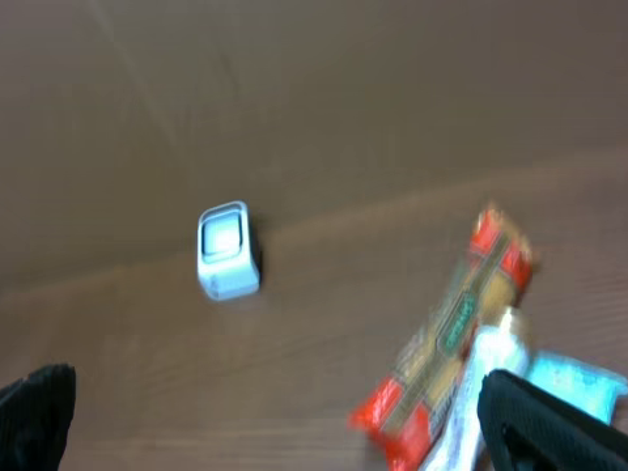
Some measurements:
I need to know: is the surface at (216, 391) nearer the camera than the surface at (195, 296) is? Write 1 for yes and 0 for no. 1
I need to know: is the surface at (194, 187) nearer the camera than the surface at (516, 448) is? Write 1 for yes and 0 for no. 0
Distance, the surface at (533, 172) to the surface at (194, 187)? about 0.546 m
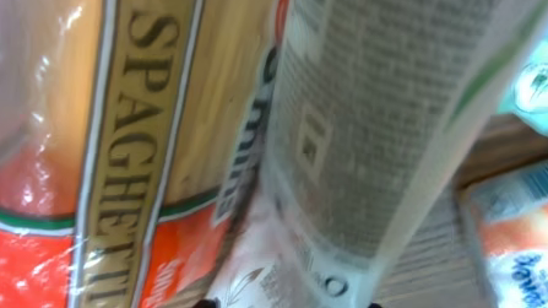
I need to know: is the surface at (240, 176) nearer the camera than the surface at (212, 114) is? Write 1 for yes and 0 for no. 0
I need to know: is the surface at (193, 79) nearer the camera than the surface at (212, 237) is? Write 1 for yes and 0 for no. 1
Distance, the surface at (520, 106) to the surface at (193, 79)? about 0.085 m
